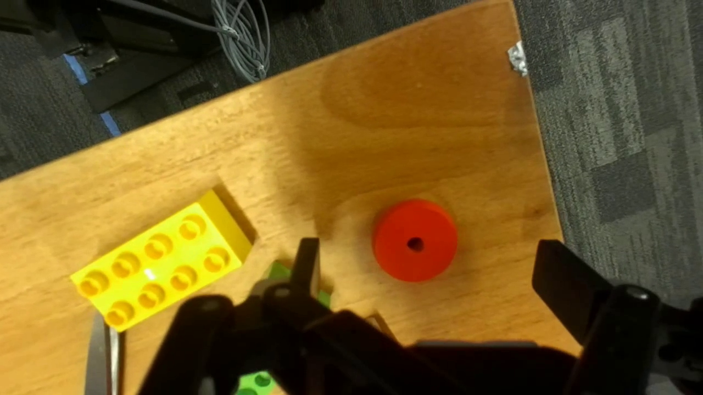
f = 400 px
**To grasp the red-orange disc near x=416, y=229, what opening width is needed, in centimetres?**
3.5 cm

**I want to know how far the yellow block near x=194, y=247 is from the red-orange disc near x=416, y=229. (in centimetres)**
9.0 cm

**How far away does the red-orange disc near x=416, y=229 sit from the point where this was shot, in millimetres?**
168 mm

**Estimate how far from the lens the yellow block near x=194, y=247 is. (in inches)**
6.3 in

